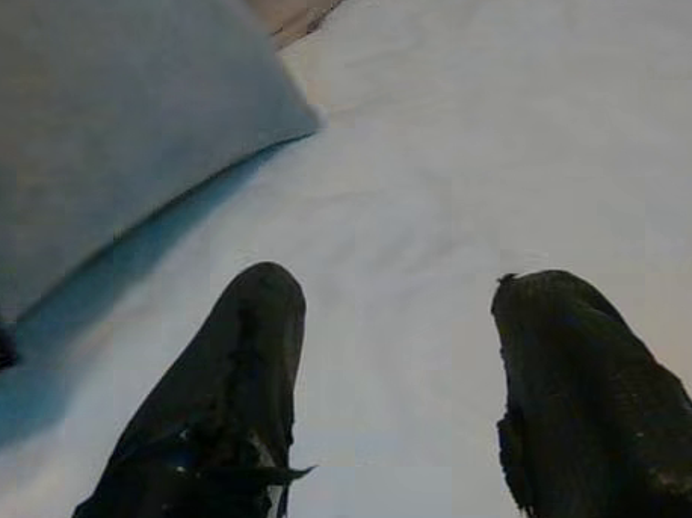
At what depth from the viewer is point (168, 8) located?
1.332ft

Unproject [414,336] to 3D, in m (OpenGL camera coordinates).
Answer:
(0.036, -0.041, -0.327)

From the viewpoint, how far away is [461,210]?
40.5 centimetres

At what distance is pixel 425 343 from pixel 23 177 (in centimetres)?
23.4

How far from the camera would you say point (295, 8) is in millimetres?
717

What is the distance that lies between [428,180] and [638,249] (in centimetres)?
14.6

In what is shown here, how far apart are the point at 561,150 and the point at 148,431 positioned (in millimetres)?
431

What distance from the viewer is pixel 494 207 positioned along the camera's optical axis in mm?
405

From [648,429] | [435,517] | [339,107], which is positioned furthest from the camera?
[339,107]

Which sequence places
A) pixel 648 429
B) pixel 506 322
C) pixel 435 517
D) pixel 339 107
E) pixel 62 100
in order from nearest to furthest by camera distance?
pixel 648 429, pixel 506 322, pixel 435 517, pixel 62 100, pixel 339 107

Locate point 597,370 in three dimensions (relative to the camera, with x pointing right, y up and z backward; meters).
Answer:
(0.029, -0.013, -0.070)

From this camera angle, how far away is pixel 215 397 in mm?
69

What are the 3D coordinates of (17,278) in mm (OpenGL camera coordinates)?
(-178, -11, -332)

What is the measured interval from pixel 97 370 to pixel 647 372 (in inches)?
12.65

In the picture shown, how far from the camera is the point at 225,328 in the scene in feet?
0.27

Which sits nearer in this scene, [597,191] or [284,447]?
[284,447]

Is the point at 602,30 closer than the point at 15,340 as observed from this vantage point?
No

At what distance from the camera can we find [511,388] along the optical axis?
9.1 centimetres

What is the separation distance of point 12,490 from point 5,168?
6.42 inches

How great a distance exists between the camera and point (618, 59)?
54.0 cm

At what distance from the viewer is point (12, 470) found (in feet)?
1.01

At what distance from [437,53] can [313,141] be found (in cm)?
18.5

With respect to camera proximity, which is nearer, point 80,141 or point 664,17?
point 80,141
